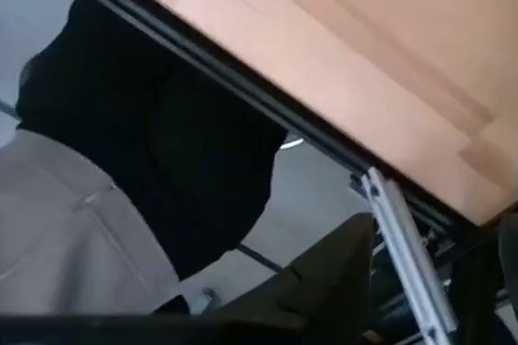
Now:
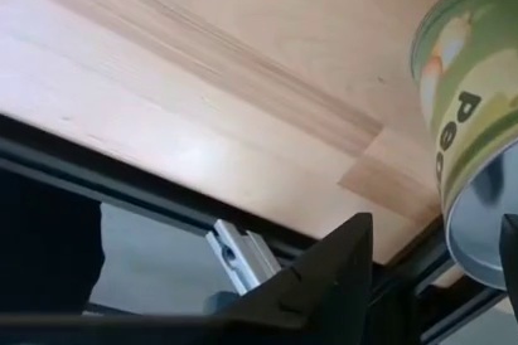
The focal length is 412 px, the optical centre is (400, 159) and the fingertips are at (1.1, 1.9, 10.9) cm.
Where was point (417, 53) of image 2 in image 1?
out of view
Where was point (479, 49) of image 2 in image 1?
out of view
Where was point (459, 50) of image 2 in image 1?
out of view
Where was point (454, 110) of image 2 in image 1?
out of view
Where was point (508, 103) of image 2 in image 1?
out of view
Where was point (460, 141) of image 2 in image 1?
out of view
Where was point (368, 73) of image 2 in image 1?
[490, 80]
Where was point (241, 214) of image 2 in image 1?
[386, 166]
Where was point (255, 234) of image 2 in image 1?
[394, 182]
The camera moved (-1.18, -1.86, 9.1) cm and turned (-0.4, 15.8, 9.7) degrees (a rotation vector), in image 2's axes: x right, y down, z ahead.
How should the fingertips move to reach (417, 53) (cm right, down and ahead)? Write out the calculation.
In image 1: out of view, so can't triangulate
Depth by eye ≈ 16.8 cm
Right of the camera = (x - centre x) * depth / focal length = (417 - 400) * 16.8 / 412 = 0.7 cm
Down from the camera = (y - centre y) * depth / focal length = (53 - 159) * 16.8 / 412 = -4.3 cm
Offset = (right, down, depth) - fingertips = (0.7, -4.3, 16.8) - (1.1, 1.9, 10.9) = (-0.4, -6.2, 5.9) cm
Would the fingertips close on that exact spot? no
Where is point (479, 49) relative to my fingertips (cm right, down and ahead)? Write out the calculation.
In image 1: out of view, so can't triangulate
Depth by eye ≈ 12.8 cm
Right of the camera = (x - centre x) * depth / focal length = (479 - 400) * 12.8 / 412 = 2.5 cm
Down from the camera = (y - centre y) * depth / focal length = (49 - 159) * 12.8 / 412 = -3.4 cm
Offset = (right, down, depth) - fingertips = (2.5, -3.4, 12.8) - (1.1, 1.9, 10.9) = (1.4, -5.3, 1.9) cm
Would the fingertips close on that exact spot? no
